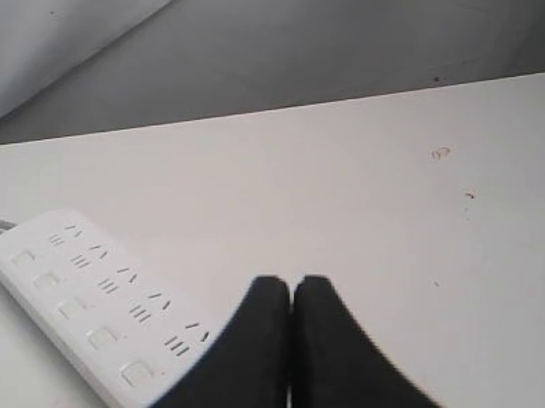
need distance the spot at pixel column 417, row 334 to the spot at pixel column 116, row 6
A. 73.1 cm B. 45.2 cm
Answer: A
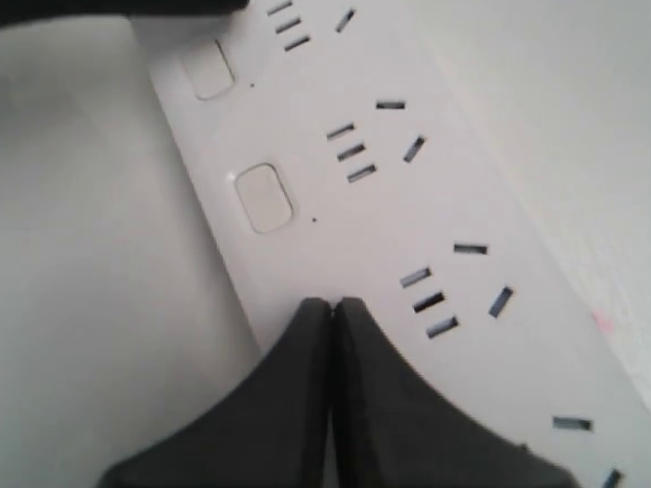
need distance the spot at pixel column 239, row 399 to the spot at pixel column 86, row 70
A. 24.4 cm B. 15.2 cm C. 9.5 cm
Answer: B
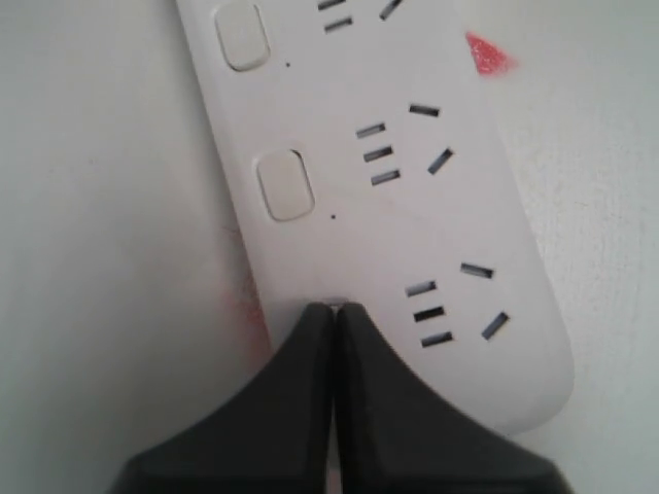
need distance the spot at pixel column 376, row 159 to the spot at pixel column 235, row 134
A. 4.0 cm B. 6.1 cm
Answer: A
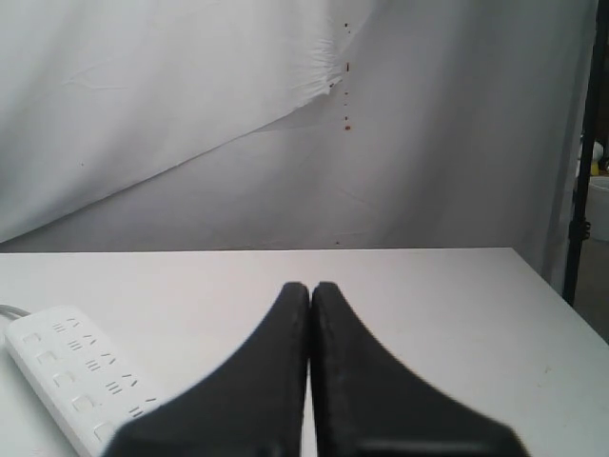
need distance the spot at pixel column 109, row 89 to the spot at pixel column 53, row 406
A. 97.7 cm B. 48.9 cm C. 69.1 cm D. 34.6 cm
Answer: C
